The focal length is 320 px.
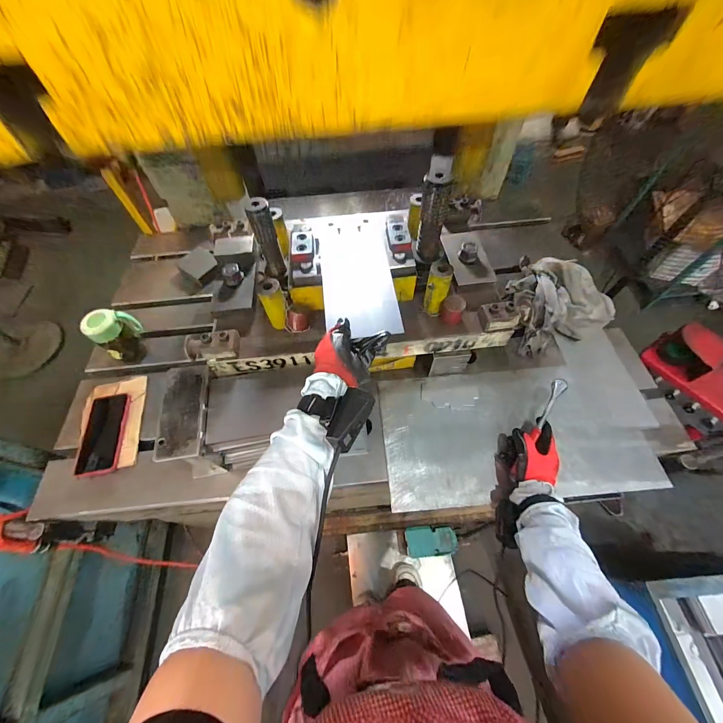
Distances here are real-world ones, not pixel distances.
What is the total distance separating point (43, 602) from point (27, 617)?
39 mm

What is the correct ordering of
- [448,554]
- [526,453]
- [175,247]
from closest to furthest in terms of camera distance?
1. [526,453]
2. [175,247]
3. [448,554]

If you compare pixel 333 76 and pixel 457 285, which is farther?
pixel 457 285

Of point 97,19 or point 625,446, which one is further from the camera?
point 625,446

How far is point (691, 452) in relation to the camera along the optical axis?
592 mm

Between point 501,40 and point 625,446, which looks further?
point 625,446

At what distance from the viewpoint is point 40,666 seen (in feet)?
2.671

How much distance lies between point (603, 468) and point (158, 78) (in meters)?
0.779

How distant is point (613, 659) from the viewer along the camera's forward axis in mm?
272

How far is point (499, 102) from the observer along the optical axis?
16.9cm

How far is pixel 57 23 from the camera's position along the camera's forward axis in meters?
0.130

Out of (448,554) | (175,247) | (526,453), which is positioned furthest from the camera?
(448,554)

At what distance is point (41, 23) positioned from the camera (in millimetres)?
129

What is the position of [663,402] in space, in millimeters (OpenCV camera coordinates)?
(624, 86, 652)

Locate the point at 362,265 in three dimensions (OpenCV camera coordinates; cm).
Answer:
(0.3, -17.4, 57.4)

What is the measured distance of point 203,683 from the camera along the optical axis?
0.669 feet

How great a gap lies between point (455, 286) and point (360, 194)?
1000 mm

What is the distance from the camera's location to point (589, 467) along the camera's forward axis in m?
0.593

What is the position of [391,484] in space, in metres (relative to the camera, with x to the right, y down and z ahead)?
(0.055, 0.227, 0.583)

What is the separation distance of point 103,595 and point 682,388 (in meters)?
1.974

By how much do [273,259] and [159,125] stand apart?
45.2 centimetres

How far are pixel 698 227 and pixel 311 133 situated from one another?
2.326 m

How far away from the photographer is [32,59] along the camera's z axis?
13.7cm
